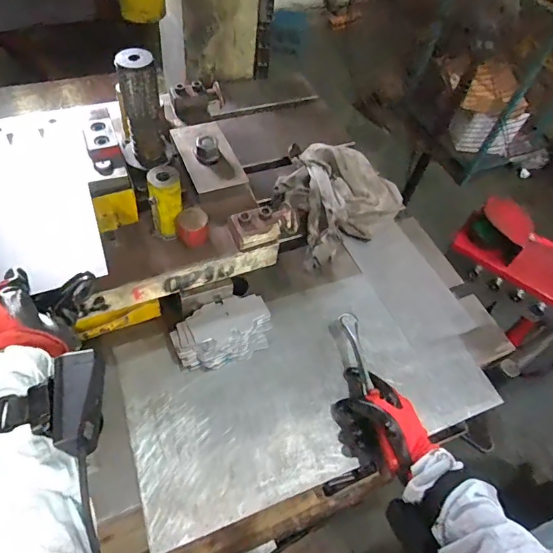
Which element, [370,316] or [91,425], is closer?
[91,425]

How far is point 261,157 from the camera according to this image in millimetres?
922

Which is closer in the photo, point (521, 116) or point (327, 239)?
point (327, 239)

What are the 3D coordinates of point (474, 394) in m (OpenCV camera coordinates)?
(0.284, 0.165, 0.679)

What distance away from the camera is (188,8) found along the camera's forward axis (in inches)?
34.89

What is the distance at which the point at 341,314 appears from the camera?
2.377 feet

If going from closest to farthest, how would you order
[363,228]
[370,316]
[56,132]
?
[56,132] < [370,316] < [363,228]

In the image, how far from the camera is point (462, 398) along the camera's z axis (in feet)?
2.218

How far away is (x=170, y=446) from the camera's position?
1.947ft

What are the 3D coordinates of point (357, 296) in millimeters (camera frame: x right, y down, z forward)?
(132, 29, 752)

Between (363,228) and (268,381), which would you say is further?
(363,228)

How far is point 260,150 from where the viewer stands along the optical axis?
3.081 feet

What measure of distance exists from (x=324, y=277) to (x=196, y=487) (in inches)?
14.35

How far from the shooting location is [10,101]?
1.252 metres

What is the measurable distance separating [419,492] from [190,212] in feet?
1.373

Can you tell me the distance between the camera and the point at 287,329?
2.286 ft

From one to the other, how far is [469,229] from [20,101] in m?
1.297

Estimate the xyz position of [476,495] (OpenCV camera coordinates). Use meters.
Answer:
(0.205, 0.222, 0.499)

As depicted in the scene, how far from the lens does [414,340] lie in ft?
2.371

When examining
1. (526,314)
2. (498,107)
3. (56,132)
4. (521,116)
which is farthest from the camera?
(521,116)

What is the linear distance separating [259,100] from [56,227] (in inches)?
28.65

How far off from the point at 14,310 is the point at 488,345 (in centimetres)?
68.1

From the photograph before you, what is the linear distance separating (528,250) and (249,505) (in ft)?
2.939
